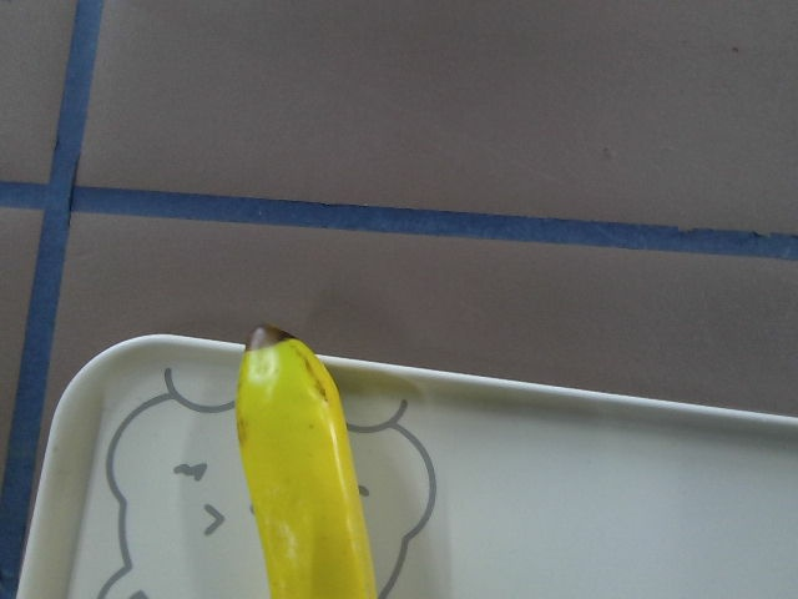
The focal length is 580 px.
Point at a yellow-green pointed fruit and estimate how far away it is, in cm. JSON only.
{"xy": [289, 412], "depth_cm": 16.9}
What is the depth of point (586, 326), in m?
0.214
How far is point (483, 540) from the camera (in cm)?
20.0
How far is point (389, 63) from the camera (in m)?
0.227
